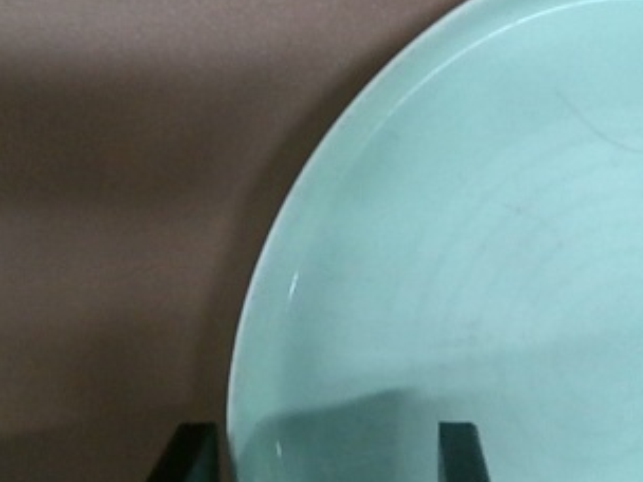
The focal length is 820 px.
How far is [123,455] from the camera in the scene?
16.6 cm

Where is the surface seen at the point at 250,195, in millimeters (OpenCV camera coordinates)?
(-13, -9, 159)

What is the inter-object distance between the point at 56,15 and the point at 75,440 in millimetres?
80

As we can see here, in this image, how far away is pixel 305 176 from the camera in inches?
6.01

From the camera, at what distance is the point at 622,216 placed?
0.575ft

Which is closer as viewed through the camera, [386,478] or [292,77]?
[292,77]

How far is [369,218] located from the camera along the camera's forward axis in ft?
0.53

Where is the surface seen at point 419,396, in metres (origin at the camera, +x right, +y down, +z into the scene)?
(0.021, 0.033, 0.176)

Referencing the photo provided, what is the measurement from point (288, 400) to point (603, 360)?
0.238ft

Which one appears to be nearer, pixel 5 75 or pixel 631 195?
pixel 5 75

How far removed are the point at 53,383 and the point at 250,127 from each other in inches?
2.37

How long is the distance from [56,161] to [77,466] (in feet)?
0.19

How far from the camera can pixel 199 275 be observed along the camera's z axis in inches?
6.32

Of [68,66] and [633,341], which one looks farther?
[633,341]

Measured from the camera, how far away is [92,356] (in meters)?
0.16

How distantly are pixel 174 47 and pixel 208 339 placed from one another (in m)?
0.06

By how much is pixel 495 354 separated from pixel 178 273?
7.0 cm

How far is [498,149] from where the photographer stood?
0.537 feet

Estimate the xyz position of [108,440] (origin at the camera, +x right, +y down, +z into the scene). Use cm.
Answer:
(-4.1, 3.8, 16.5)

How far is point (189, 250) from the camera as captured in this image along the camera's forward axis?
6.25 inches

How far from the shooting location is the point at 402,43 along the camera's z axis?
15.8cm
